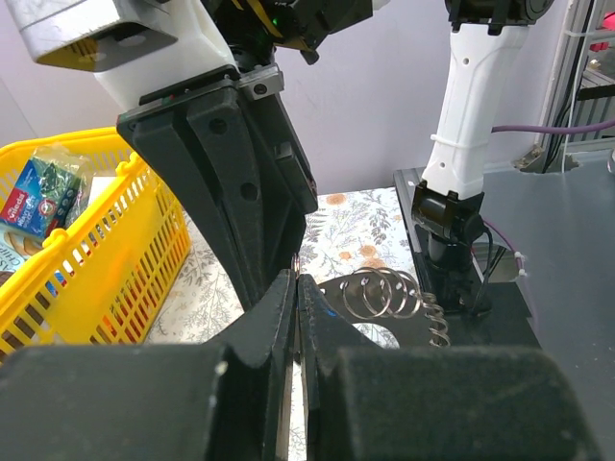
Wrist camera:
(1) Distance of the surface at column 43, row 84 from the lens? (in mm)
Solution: about 729 mm
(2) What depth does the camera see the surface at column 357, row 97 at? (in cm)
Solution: about 72.2 cm
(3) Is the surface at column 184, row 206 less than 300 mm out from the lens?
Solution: yes
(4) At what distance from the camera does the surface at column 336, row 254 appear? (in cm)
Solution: about 65.3 cm
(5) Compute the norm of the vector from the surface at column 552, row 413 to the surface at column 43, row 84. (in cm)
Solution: about 92.4 cm
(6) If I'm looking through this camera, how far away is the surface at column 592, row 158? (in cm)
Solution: about 73.4 cm
